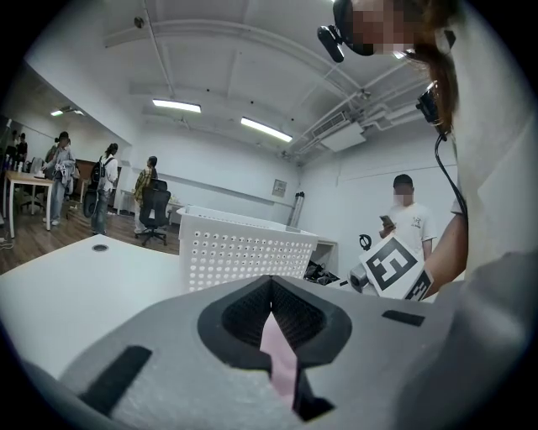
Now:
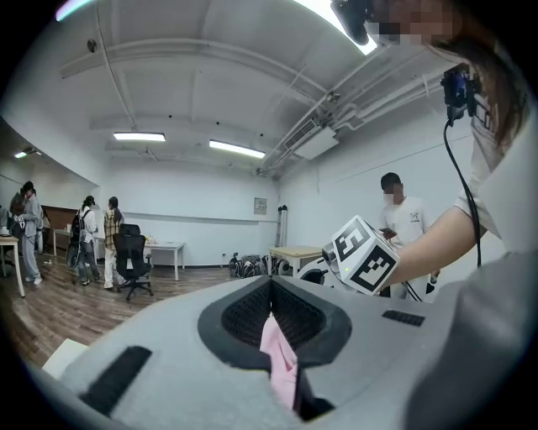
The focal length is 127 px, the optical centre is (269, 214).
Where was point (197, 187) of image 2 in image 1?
[224, 160]
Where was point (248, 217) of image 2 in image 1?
[266, 196]
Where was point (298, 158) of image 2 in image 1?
[324, 148]
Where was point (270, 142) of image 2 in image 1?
[299, 128]
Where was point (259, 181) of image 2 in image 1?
[283, 164]
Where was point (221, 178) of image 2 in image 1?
[247, 155]
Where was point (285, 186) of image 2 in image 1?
[307, 174]
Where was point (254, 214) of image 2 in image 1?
[272, 195]
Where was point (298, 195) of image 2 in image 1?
[317, 184]
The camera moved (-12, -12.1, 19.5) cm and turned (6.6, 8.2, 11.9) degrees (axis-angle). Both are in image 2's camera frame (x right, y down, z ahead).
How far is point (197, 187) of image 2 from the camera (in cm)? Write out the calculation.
In image 1: (224, 160)
Lens distortion: too large to triangulate
Estimated depth ≈ 362.4 cm
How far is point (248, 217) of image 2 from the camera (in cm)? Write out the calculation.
In image 1: (266, 196)
Lens distortion: small
With the camera's turn undone = (266, 196) rotated by (-6.6, -8.2, -11.9) degrees = (246, 213)
Shift in y = 213 - 217 = -4 px, too small to triangulate
Estimated depth ≈ 429.7 cm
